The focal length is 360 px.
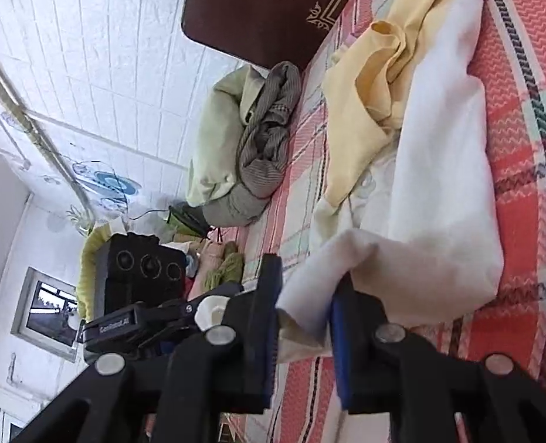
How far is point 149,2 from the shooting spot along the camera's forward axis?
560mm

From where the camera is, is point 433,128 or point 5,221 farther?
point 5,221

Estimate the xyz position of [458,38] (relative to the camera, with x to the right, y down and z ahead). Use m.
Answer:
(0.096, -0.093, 0.151)

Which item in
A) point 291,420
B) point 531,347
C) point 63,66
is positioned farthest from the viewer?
point 63,66

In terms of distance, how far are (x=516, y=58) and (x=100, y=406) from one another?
20.9 centimetres

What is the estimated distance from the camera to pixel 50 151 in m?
1.372

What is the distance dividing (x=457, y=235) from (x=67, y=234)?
2761 mm

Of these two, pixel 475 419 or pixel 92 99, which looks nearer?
pixel 475 419

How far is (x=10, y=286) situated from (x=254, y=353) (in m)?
2.886

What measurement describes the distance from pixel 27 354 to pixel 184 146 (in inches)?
86.85

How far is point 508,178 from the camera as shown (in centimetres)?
13.3

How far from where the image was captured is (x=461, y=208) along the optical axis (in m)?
0.146

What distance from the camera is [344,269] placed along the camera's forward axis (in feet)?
0.354

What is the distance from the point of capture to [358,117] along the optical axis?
220 mm

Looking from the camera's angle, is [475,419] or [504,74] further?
[504,74]

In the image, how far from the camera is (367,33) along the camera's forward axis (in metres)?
0.243

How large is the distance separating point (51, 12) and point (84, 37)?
0.108 m

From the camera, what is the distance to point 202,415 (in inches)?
2.43

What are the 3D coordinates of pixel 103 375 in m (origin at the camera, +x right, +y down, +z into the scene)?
(-0.038, 0.035, 0.069)

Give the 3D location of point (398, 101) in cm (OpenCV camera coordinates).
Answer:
(8.3, -7.9, 22.0)

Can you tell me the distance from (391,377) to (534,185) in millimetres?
103

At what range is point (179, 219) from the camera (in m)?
1.572

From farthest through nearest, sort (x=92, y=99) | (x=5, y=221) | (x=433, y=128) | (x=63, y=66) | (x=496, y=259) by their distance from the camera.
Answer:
(x=5, y=221) → (x=92, y=99) → (x=63, y=66) → (x=433, y=128) → (x=496, y=259)
